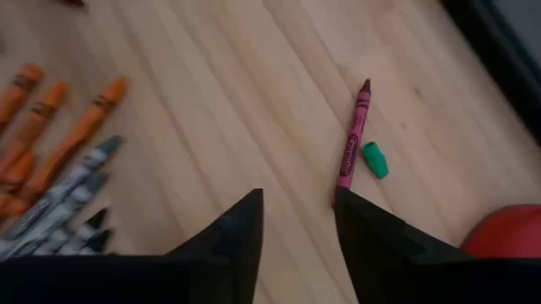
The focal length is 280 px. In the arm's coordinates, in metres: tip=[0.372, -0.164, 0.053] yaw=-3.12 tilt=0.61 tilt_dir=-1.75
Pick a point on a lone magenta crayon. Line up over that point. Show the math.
Lone magenta crayon: pixel (354, 135)
Going straight down, the gripper lands at: (278, 206)
Error right in the image ≈ 0.049 m
Error up in the image ≈ 0.045 m
Image right, in the arm's axes = (cos(yaw), sin(yaw)) = (cos(-3.12), sin(-3.12)) = (-1.000, -0.022)
Image up, in the arm's axes = (-sin(yaw), cos(yaw)) = (0.022, -1.000)
Move = error right × image right + error up × image up = 0.049 × (-1.000, -0.022) + 0.045 × (0.022, -1.000) = (-0.048, -0.046) m
New position = tip + move = (0.372, -0.164) + (-0.048, -0.046) = (0.324, -0.210) m
Length of the move = √((-0.048)² + (-0.046)²) = 0.066 m
Lined up already (within 0.02 m)? 0.066 ≥ 0.02, so no
